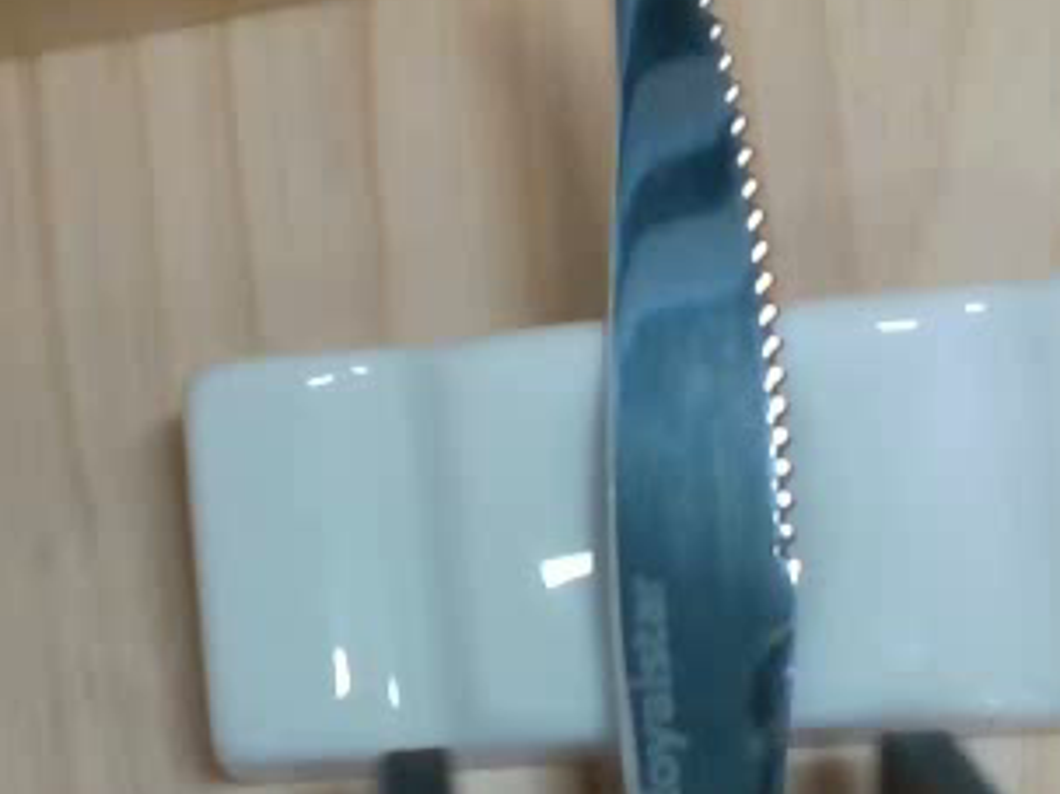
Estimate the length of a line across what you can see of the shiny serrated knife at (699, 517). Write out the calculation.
Physical span ≈ 1.6 cm
Edge pixels: (609, 522), (784, 514)
Span in pixels = sqrt((784 - 609)^2 + (522 - 514)^2) = 175 px
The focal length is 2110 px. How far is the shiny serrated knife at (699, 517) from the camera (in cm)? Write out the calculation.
Distance = focal length * physical span / span in pixels = 2110 * 1.6 / 175 = 19.3 cm
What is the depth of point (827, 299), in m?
0.23
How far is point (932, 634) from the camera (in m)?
0.20
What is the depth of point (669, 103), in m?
0.21
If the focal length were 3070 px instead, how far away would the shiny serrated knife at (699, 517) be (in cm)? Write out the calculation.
Distance = focal length * physical span / span in pixels = 3070 * 1.6 / 175 = 28.1 cm
